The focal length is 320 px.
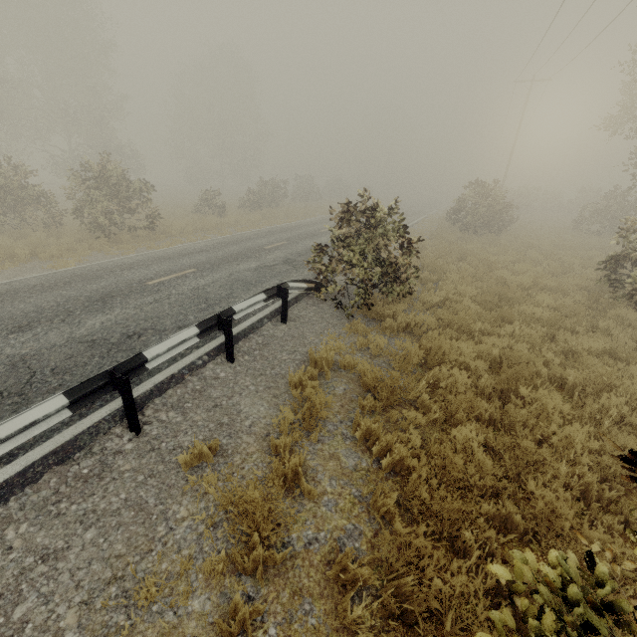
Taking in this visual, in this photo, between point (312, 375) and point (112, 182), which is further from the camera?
point (112, 182)

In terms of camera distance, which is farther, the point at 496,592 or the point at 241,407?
the point at 241,407

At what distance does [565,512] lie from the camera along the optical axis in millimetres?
2947

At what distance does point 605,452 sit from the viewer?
13.5ft

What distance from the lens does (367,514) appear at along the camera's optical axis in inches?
132

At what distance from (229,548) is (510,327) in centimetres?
703

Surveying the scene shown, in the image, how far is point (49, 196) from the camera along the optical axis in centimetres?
1458

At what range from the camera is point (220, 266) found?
35.0ft

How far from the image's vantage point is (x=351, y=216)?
22.6ft

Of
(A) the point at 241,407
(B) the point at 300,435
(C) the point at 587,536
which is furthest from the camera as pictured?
(A) the point at 241,407

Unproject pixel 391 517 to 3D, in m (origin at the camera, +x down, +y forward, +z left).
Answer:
(2.04, 3.28, -0.75)

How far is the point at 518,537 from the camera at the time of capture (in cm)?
332

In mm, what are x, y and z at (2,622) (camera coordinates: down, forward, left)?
(2275, 2383, 2364)

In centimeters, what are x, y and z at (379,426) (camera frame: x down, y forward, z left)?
(137, 405, -78)

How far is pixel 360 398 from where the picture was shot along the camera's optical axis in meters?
4.73

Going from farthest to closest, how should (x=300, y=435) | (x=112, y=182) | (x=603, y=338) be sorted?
(x=112, y=182), (x=603, y=338), (x=300, y=435)

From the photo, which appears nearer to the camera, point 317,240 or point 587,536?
point 587,536

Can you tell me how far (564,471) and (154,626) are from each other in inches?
174

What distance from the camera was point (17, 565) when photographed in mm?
2721
